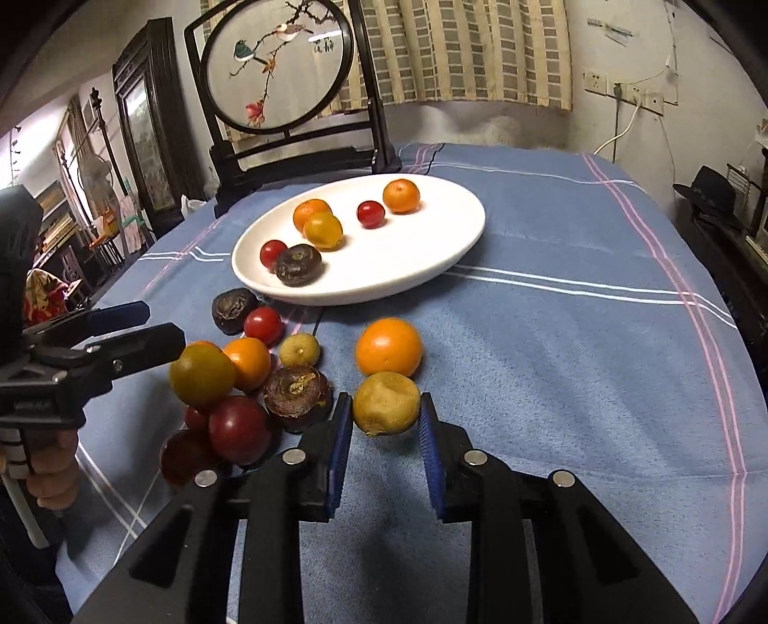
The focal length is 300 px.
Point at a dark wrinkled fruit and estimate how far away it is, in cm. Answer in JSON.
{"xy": [300, 265], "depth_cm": 24.1}
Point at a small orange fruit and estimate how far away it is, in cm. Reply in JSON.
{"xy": [390, 343], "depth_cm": 15.9}
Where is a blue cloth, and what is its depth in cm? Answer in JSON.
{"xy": [582, 343], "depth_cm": 16.9}
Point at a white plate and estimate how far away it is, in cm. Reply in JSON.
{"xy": [385, 260], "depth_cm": 26.4}
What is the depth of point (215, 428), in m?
0.13
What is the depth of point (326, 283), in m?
0.25
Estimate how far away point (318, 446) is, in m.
0.08
